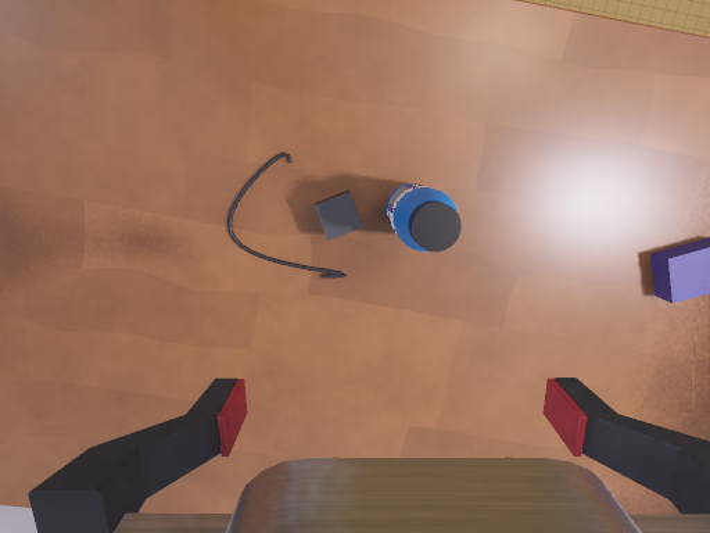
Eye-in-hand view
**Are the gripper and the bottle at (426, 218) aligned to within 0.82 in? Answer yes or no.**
No.

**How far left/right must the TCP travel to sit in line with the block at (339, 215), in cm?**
2.7 cm left.

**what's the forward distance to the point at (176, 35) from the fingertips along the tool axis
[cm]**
Roughly 21.5 cm ahead of the tips.

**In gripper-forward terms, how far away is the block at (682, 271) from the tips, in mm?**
That'd be 206 mm.

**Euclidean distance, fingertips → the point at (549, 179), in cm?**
The fingertips are 27.3 cm from the point at (549, 179).

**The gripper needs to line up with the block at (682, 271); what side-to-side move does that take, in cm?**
I'd say 25.7 cm right.

